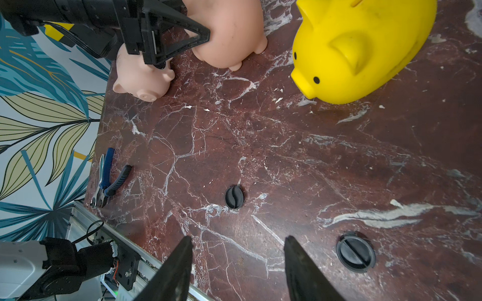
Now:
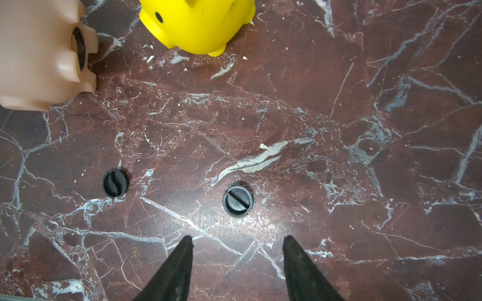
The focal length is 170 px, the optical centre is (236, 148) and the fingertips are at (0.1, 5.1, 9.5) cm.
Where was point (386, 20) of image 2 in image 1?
out of view
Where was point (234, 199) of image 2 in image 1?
[350, 249]
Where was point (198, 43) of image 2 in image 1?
[343, 98]
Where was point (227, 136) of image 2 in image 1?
[348, 182]
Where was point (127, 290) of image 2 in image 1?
[228, 290]
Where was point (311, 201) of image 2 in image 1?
[466, 290]
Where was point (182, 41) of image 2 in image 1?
[327, 96]
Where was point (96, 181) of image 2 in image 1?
[219, 190]
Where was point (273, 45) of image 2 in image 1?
[423, 96]
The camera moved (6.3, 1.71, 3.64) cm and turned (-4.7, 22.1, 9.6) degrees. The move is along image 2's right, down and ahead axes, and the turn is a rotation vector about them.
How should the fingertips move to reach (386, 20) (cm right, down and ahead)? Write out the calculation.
In image 1: out of view, so can't triangulate
Estimated depth ~ 18.1 cm
Right of the camera ~ 16.1 cm
Down from the camera ~ -12.7 cm
From the fingertips = (right, down, depth) - fingertips = (16.1, -12.7, 18.1) - (0.1, 5.1, 9.5) = (16.0, -17.8, 8.6) cm
If I closed now, would that point be between the fingertips? no
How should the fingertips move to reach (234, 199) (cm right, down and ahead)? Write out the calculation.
In image 1: (350, 249)
Lens distortion: small
Without the rotation = (350, 249) rotated by (4.7, -22.1, -9.6) degrees = (280, 205)
Shift in x = 280 - 234 = 46 px
Pixels from centre = 280 - 236 = 44 px
Depth = (focal length * move right - pixels from centre * move ahead) / shift = (170 * 6.3 - 44 * 3.64) / 46 = (1071 - 160.16) / 46 = 910.84 / 46 = 19.8 cm
Right of the camera ~ -0.2 cm
Down from the camera ~ 5.5 cm
From the fingertips = (right, down, depth) - fingertips = (-0.2, 5.5, 19.8) - (0.1, 5.1, 9.5) = (-0.3, 0.4, 10.3) cm
If I closed now, would that point be between the fingertips? no
